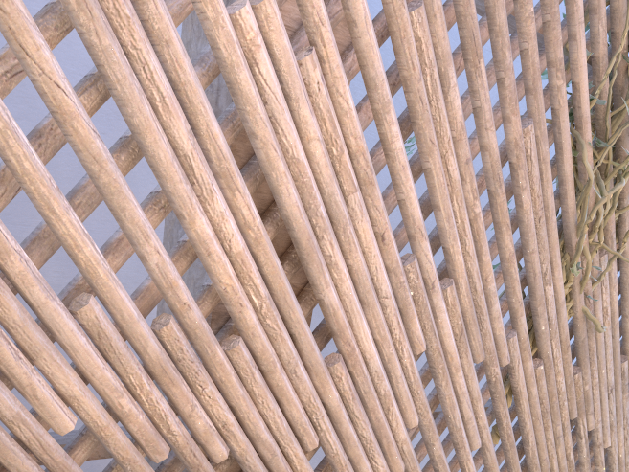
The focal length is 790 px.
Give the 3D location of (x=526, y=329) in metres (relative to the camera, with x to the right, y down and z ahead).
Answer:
(0.48, 0.20, 1.89)

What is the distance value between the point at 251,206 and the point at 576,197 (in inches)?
41.4

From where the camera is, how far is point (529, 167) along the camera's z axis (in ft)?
5.83

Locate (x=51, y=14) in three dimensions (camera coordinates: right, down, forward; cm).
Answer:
(-29, -23, 103)

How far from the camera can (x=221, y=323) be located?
130cm

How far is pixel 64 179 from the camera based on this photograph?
8.75 feet

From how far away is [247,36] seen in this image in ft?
3.84

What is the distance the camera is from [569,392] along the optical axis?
2160 mm

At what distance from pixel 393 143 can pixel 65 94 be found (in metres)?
0.60

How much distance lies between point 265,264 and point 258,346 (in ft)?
0.38

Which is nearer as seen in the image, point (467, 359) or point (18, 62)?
point (18, 62)

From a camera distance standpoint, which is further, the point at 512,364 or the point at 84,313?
the point at 512,364

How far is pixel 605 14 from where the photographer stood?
1.87 metres

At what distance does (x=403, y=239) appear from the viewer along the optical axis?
159cm

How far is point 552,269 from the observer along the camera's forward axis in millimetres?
1951

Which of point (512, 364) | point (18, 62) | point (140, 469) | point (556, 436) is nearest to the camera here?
point (18, 62)

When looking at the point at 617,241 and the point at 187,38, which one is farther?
the point at 617,241

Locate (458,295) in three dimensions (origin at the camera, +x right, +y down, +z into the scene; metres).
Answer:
(0.28, 0.11, 1.67)

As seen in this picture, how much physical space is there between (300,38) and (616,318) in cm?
134

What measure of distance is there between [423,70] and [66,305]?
0.71 meters

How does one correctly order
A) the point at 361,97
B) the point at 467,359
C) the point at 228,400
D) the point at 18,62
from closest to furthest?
the point at 18,62
the point at 228,400
the point at 467,359
the point at 361,97

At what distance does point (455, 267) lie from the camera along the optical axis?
163cm

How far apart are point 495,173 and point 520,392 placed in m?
0.55
